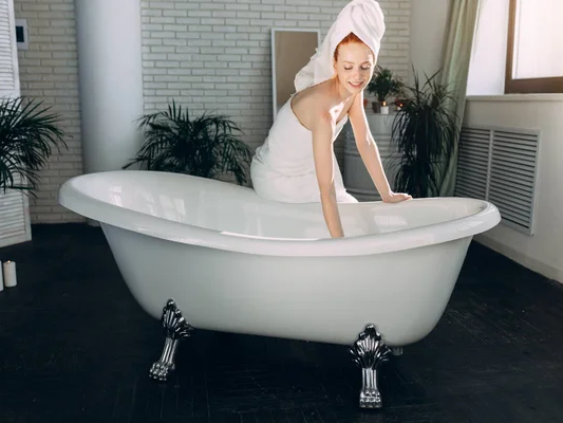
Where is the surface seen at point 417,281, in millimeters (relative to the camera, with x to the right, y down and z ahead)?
(476, 246, 2166)

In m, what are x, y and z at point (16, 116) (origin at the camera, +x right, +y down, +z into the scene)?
(-1.65, -0.59, 3.89)

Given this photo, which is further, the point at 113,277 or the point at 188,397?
the point at 113,277

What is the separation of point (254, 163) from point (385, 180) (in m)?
0.80

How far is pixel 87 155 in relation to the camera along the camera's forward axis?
5130 mm

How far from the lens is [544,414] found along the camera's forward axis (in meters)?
2.19

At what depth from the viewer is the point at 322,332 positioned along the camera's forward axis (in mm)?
2252

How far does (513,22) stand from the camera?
183 inches

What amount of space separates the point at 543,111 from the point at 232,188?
1.98m

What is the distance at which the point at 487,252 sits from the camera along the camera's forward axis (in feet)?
14.4

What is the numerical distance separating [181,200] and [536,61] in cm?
282

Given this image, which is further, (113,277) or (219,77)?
(219,77)

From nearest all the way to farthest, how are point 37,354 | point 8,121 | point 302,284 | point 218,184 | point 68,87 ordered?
1. point 302,284
2. point 37,354
3. point 218,184
4. point 8,121
5. point 68,87

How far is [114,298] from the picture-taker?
136 inches

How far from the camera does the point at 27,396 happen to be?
233cm

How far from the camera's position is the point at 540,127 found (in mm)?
3791

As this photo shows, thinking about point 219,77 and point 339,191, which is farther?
point 219,77

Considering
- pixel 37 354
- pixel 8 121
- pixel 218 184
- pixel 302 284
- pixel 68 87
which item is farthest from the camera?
pixel 68 87

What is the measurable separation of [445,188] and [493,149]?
1.80 ft

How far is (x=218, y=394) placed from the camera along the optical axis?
2337 millimetres

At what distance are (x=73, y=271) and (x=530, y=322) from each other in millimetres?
2726

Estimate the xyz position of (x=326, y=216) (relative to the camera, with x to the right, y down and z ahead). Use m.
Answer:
(0.17, 0.02, 2.36)

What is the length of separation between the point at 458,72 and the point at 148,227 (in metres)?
3.23
